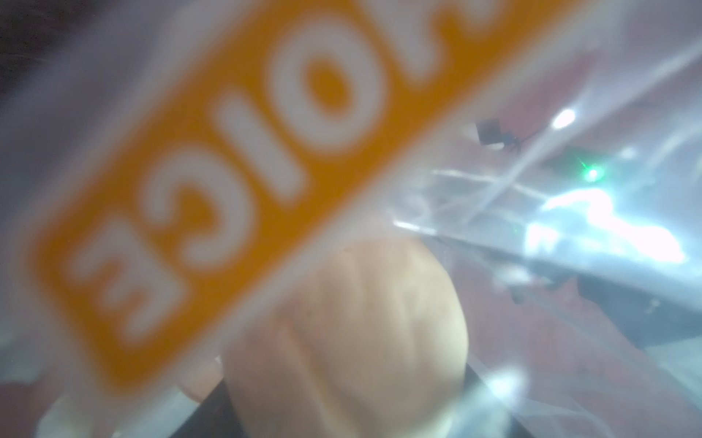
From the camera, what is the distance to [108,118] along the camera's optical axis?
6.53 inches

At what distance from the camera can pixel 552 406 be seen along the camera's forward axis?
572 mm

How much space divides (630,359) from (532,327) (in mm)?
155

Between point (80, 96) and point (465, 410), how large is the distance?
25.5cm

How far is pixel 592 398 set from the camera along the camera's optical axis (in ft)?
1.731

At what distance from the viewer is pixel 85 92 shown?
0.517 ft

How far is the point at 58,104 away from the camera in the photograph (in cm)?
14.9

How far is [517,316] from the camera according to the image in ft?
1.951

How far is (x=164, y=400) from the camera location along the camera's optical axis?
0.593 feet

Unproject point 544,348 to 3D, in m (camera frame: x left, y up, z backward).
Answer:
(-0.454, -0.285, -0.569)

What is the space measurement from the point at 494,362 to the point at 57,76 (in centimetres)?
85.5

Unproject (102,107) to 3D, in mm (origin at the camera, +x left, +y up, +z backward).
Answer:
(163, 69, -164)

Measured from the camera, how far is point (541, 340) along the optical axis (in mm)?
571

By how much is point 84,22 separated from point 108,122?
5.9 cm

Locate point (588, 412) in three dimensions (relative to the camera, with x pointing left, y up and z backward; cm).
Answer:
(-52.3, -39.8, -53.5)

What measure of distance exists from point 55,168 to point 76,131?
24mm

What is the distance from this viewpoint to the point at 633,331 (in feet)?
0.705
